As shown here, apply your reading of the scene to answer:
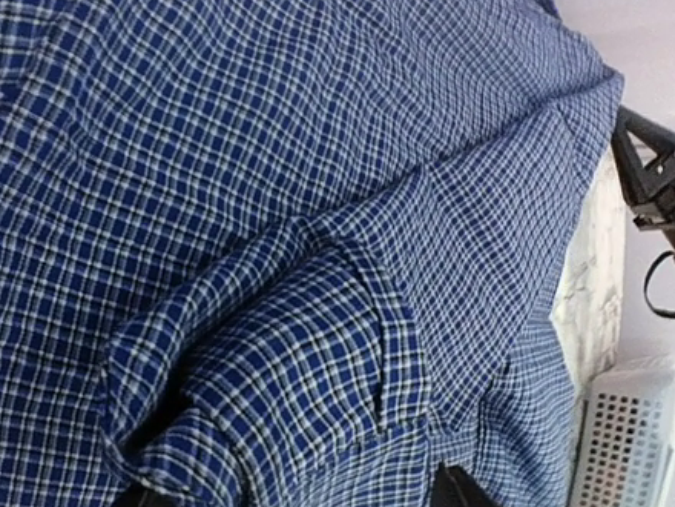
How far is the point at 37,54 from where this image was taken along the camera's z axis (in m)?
0.102

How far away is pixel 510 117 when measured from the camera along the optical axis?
0.308 metres

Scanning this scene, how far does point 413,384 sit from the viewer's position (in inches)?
6.53

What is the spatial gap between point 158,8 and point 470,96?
19.4cm

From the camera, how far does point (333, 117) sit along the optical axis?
19.8 centimetres

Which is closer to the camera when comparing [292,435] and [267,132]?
[292,435]

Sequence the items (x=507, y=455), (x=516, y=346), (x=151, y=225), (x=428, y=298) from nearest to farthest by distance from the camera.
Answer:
(x=151, y=225), (x=428, y=298), (x=516, y=346), (x=507, y=455)

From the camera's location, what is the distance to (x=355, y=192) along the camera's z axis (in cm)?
21.2

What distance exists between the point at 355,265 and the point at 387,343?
2.7 cm

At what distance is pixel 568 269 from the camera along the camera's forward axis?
44.5cm

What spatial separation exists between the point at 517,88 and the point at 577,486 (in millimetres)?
442

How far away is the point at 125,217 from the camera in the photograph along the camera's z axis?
0.456 ft

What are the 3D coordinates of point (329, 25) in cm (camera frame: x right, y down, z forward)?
(-0.2, -9.0, 19.2)

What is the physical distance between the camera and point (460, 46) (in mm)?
267

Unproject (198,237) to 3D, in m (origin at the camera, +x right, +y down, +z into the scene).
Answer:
(-0.043, -0.005, 0.157)

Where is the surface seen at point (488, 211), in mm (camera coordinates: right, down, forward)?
(79, -21, 261)

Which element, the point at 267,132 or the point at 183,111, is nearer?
the point at 183,111

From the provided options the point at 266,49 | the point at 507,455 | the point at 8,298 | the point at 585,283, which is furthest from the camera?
the point at 585,283

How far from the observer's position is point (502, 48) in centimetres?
28.9

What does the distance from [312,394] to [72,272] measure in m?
0.073

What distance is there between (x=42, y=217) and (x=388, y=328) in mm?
107

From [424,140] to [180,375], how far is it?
17.4 cm
